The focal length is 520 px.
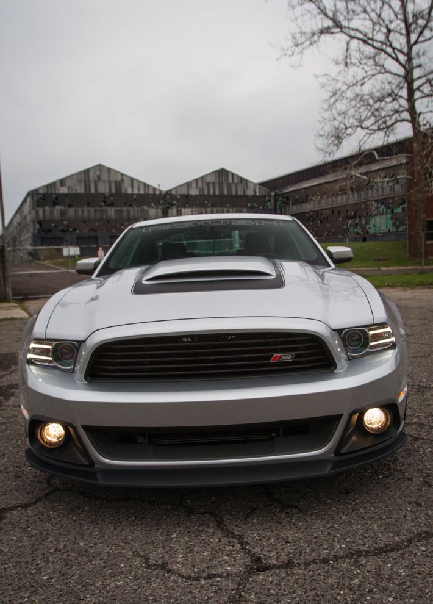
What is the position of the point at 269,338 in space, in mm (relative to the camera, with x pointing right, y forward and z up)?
(210, 2070, -147)

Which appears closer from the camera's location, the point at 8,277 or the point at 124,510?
the point at 124,510

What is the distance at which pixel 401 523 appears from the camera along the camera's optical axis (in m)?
2.01

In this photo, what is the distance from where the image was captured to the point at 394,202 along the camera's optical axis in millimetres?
38781

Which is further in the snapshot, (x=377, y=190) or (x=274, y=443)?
(x=377, y=190)

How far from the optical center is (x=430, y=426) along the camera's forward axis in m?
3.06

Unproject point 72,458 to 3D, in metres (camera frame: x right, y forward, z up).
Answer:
(-0.59, 2.11, -0.64)

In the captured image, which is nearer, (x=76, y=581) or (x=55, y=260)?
(x=76, y=581)

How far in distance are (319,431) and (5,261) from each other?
429 inches

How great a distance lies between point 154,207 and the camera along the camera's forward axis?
4956 cm

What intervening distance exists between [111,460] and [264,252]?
1954 millimetres

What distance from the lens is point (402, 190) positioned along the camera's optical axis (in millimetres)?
37938

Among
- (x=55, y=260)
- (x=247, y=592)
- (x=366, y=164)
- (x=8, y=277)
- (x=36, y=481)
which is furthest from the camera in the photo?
(x=366, y=164)

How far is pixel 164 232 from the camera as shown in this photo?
380 centimetres

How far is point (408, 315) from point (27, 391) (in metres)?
6.31

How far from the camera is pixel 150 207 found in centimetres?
4938

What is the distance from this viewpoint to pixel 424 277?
13.9 meters

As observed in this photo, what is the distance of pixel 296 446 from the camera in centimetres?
205

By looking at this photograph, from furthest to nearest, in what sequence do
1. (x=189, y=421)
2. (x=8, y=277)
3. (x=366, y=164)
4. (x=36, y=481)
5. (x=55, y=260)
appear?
(x=366, y=164)
(x=55, y=260)
(x=8, y=277)
(x=36, y=481)
(x=189, y=421)

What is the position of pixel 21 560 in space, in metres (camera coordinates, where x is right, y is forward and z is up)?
(-0.70, 1.87, -0.93)

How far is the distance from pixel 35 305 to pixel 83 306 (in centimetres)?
936

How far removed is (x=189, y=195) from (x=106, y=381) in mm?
49651

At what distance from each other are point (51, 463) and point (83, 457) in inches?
7.1
